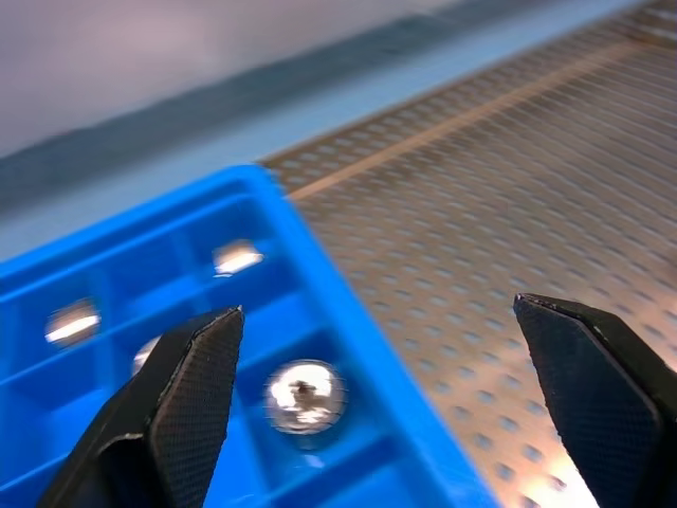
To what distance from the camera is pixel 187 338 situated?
76 millimetres

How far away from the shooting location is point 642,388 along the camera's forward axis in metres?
0.062

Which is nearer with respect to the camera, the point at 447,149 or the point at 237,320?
the point at 237,320

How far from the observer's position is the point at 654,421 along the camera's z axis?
0.196ft

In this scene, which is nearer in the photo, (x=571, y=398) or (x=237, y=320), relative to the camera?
(x=571, y=398)

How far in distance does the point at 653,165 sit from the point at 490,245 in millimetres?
182

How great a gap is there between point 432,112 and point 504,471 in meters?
0.387

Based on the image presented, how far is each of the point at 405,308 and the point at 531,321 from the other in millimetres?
225

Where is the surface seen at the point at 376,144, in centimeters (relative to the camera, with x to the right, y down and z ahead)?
(4.0, -12.8, 46.4)

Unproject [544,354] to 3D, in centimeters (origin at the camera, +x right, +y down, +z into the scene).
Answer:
(4.5, 2.1, 9.1)

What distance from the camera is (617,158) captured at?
0.394 m

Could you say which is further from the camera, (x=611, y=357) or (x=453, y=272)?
(x=453, y=272)

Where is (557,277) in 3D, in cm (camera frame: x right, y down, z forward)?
(16.7, 1.4, 31.7)

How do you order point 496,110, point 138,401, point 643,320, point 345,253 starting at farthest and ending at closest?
point 496,110 → point 345,253 → point 643,320 → point 138,401

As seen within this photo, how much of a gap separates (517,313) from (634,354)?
0.038m

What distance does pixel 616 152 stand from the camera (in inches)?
15.68

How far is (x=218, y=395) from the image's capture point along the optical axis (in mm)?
86

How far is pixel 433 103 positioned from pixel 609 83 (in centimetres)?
20.4

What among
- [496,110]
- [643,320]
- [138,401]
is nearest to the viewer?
[138,401]

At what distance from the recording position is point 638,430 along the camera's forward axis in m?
0.063

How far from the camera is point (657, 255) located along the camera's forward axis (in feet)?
1.039

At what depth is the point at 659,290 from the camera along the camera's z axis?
0.974 feet

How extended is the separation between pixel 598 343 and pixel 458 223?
1.013ft
